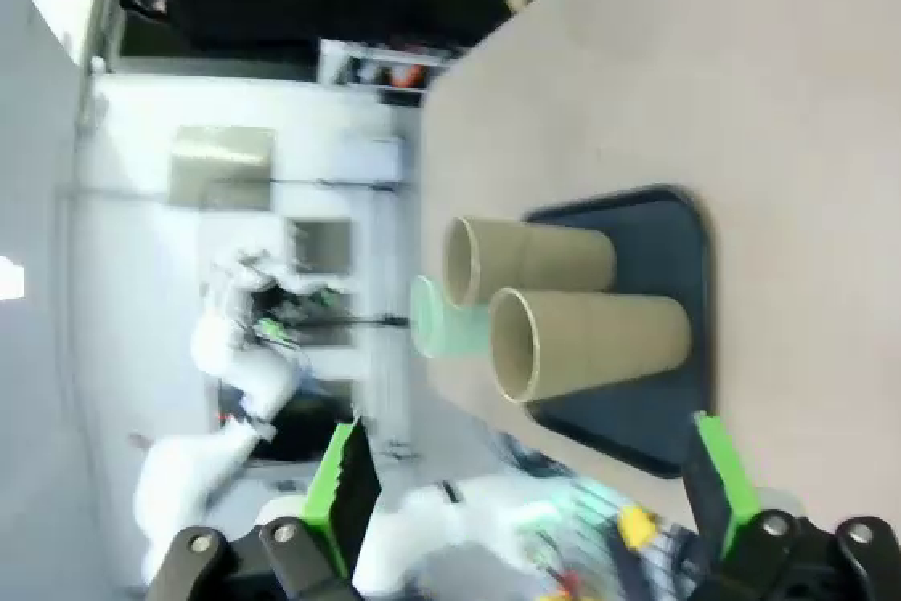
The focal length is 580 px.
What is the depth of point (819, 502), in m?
0.363
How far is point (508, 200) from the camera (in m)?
0.803
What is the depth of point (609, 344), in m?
0.441
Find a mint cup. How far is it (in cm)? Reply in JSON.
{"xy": [444, 328], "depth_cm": 59.8}
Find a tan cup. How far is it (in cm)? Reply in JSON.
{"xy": [558, 344], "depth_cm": 41.5}
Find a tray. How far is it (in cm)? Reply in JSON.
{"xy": [630, 420], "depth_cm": 56.3}
